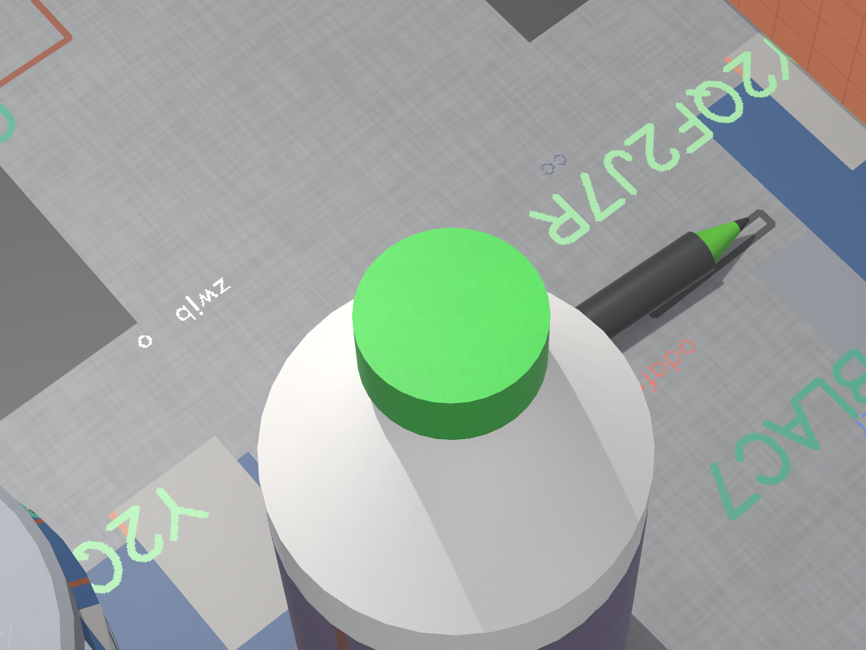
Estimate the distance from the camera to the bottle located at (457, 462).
around 35 cm
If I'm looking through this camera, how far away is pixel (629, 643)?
around 48 cm
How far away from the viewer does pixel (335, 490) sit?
around 36 cm
